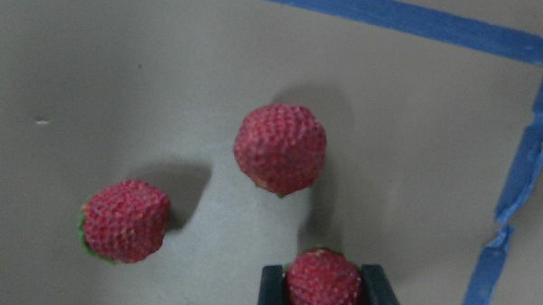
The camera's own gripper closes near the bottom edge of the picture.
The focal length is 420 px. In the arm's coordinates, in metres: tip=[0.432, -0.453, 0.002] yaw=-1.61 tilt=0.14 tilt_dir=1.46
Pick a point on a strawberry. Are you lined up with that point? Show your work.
Strawberry: at (323, 284)
Spot straight below the gripper: (322, 292)
Gap right in the picture ≈ 0.003 m
Gap up in the picture ≈ 0.012 m
Picture right, in the arm's axes = (cos(yaw), sin(yaw)) = (cos(-1.61), sin(-1.61)) = (-0.039, -0.999)
Picture up, in the arm's axes = (-sin(yaw), cos(yaw)) = (0.999, -0.039)
Move = gap right · picture right + gap up · picture up = 0.003 · (-0.039, -0.999) + 0.012 · (0.999, -0.039) = (0.012, -0.003) m
New position = tip + move = (0.432, -0.453) + (0.012, -0.003) = (0.444, -0.456) m
Distance to move = √(0.012² + (-0.003)²) = 0.012 m
Lined up (within 0.02 m)? 0.012 < 0.02, so yes
